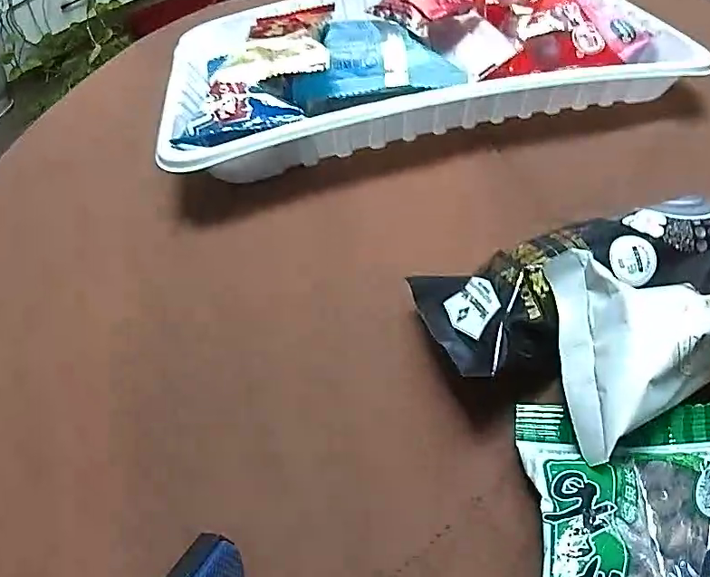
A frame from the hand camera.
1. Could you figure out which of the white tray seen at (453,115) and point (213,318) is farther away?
white tray seen at (453,115)
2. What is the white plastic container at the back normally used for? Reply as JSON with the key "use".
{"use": "holding small items"}
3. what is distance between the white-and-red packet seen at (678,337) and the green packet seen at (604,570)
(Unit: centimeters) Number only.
6.5
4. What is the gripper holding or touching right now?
Nothing
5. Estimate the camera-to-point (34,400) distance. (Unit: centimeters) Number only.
21.5
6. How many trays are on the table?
There is one tray on the table.
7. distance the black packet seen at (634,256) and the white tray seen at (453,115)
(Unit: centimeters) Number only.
14.0
